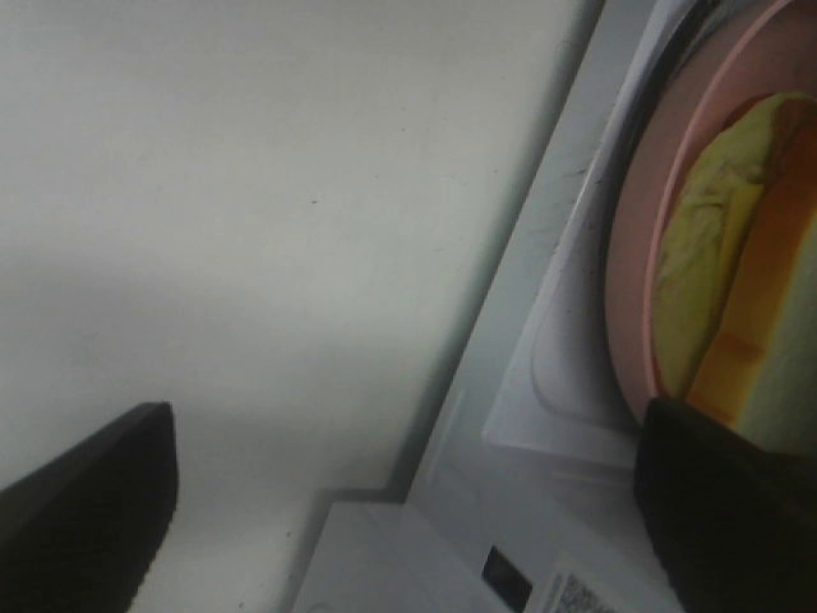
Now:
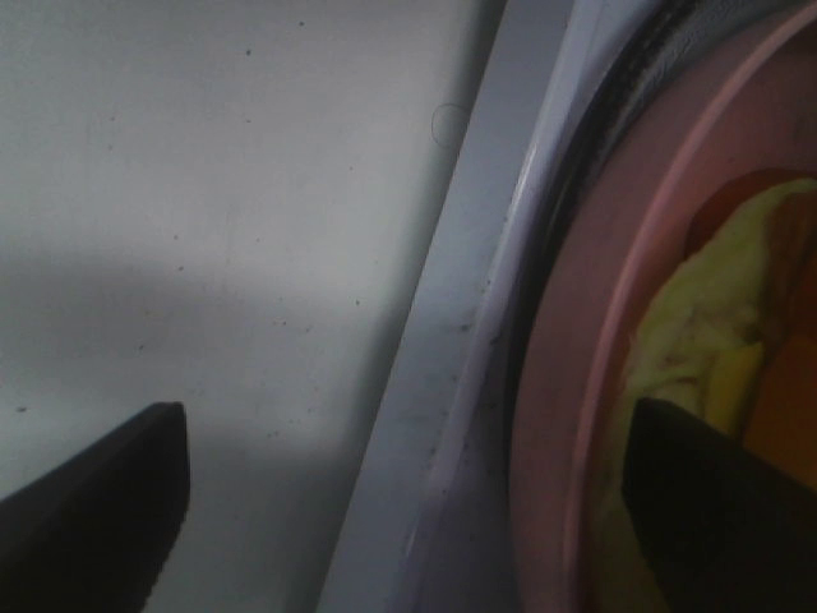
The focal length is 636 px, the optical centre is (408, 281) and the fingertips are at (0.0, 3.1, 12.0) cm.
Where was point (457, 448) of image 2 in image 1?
[571, 246]
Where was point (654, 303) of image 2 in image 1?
[702, 154]
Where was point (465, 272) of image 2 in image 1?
[583, 139]
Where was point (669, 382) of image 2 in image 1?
[706, 205]
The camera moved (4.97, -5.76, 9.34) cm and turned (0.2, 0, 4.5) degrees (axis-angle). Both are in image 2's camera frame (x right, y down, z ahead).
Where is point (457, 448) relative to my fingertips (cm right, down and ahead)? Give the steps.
Match in image 1: (571, 246)
Lens distortion: small
Corrected for the turn = (571, 246) rotated by (-0.2, 0, -4.5) degrees = (568, 236)
Disparity in y = 236 - 448 = -212 px
Pixels from centre = 236 - 281 = -45 px
Depth = (focal length · move down - pixels from centre · move ahead) / disparity = (636 · (-5.76) - (-45) · 9.34) / (-212) = (-3663.36 - (-420.3)) / (-212) = -3243.06 / (-212) = 15.3 cm
Right of the camera = (x - centre x) · depth / focal length = (457 - 408) · 15.3 / 636 = 1.2 cm
Down from the camera = (y - centre y) · depth / focal length = (448 - 281) · 15.3 / 636 = 4.0 cm
From the fingertips = (right, down, depth) - fingertips = (1.2, 4.0, 15.3) - (0.0, 3.1, 12.0) = (1.2, 0.9, 3.3) cm
If I closed now, would that point be between the fingertips? no
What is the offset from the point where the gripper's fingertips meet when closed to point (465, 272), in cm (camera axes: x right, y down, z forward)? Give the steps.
Match in image 1: (583, 139)
Lens distortion: small
Corrected for the turn = (583, 139) rotated by (-0.2, 0, -4.5) degrees = (571, 128)
Disparity in y = 128 - 272 = -144 px
Pixels from centre = 128 - 281 = -153 px
Depth = (focal length · move down - pixels from centre · move ahead) / disparity = (636 · (-5.76) - (-153) · 9.34) / (-144) = (-3663.36 - (-1429.02)) / (-144) = -2234.34 / (-144) = 15.5 cm
Right of the camera = (x - centre x) · depth / focal length = (465 - 408) · 15.5 / 636 = 1.4 cm
Down from the camera = (y - centre y) · depth / focal length = (272 - 281) · 15.5 / 636 = -0.2 cm
From the fingertips = (right, down, depth) - fingertips = (1.4, -0.2, 15.5) - (0.0, 3.1, 12.0) = (1.4, -3.3, 3.5) cm
If I closed now, would that point be between the fingertips? no
